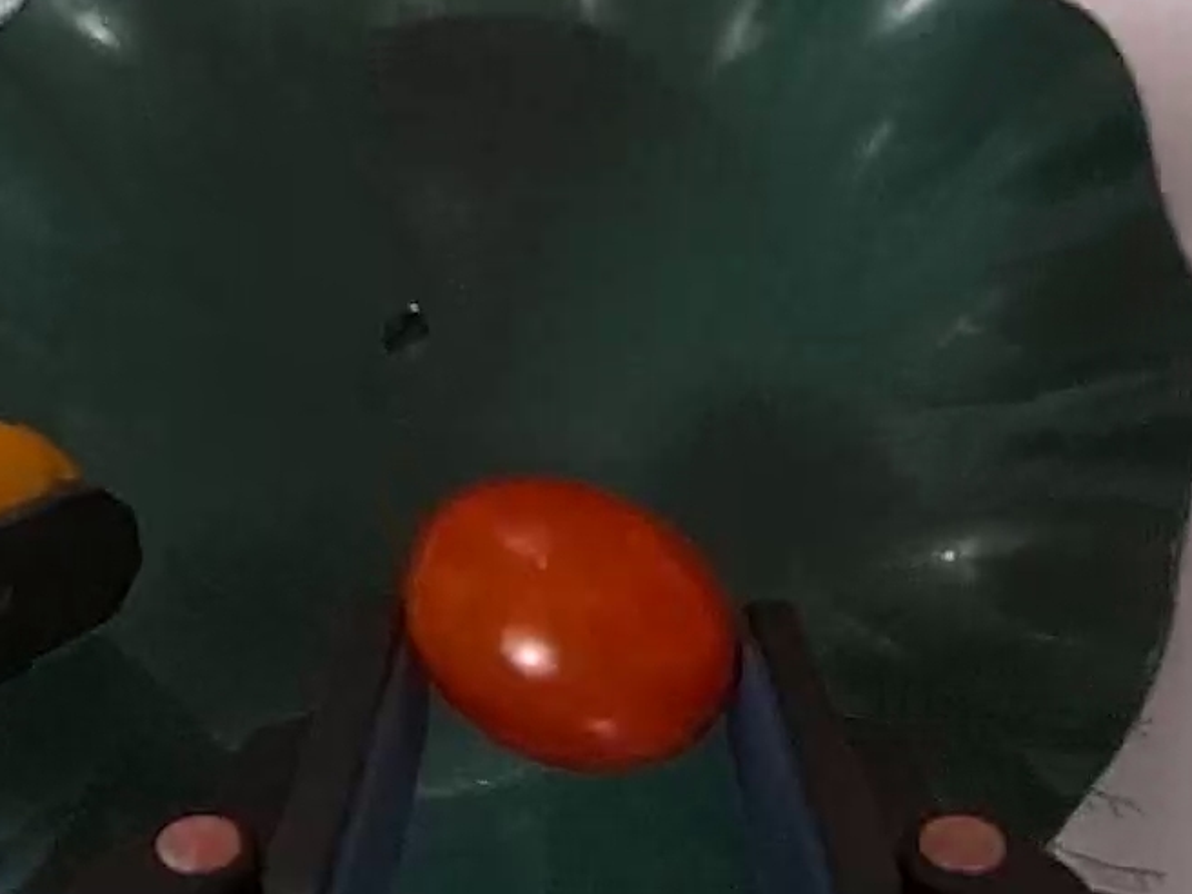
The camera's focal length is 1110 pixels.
[request] The dark green scalloped plate at <656, 139> is staying where it is; to get the small red tomato at <566, 615> there, must it go farther from the camera or closer to it?
[reply] Farther
[request] The small red tomato at <566, 615> stays where it is. Does the dark green scalloped plate at <656, 139> need to move up or down in the image to get there?
[reply] Down
[request] Is the small red tomato at <566, 615> narrow enough to fit between gripper fingers that open to 2 in?
[reply] Yes
